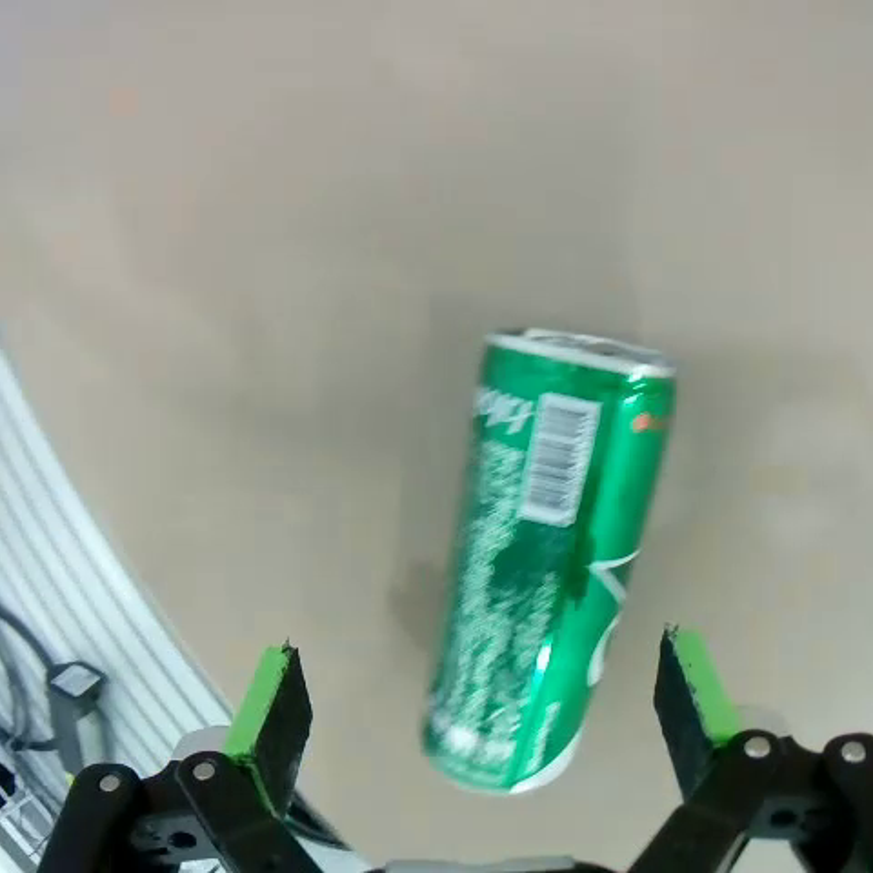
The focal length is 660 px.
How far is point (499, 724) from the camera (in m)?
0.173
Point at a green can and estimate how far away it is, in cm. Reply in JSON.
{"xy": [573, 408], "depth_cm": 15.1}
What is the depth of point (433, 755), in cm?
18.9
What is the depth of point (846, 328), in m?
0.175
